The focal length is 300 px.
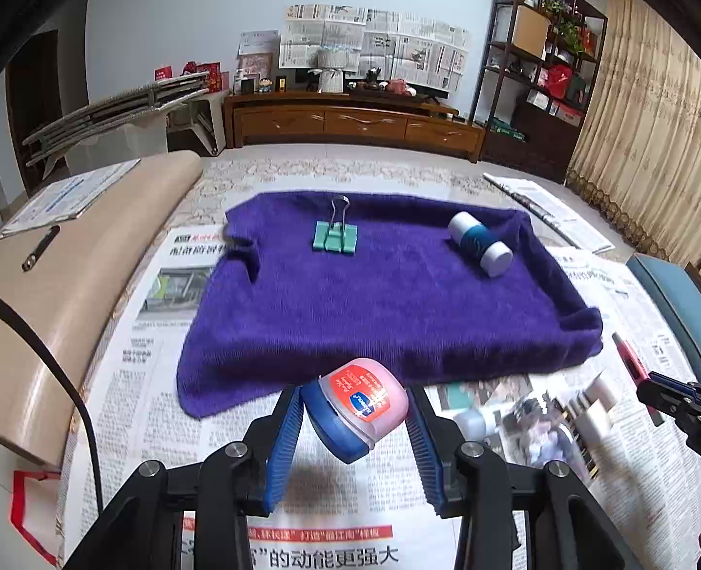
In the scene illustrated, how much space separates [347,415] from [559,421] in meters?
0.157

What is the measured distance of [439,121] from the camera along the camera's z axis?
185.2 centimetres

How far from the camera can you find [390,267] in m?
0.287

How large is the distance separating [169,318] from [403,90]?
6.832 feet

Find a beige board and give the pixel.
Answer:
(65, 270)

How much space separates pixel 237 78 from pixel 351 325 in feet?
7.194

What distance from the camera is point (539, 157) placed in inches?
83.19

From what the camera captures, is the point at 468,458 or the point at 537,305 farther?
the point at 537,305

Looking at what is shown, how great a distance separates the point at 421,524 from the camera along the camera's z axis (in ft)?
0.422

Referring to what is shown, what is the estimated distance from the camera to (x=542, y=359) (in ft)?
0.664

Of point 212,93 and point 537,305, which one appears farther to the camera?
point 212,93

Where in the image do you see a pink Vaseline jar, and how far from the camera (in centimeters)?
(363,405), 10.4 centimeters

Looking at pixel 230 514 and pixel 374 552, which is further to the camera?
pixel 374 552

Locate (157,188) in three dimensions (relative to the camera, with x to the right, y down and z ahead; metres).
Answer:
(-0.260, -0.138, 0.333)

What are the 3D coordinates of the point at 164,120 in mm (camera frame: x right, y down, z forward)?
(-924, -856, 1131)

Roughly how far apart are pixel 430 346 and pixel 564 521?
14.7 cm

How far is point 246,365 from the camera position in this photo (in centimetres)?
17.4

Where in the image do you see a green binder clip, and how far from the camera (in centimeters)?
(335, 236), 29.6 centimeters

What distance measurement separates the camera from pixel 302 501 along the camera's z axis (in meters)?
0.136

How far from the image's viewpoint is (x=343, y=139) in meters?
1.928

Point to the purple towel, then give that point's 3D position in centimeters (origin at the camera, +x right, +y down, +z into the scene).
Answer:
(382, 300), at (2.8, 1.3, 25.5)
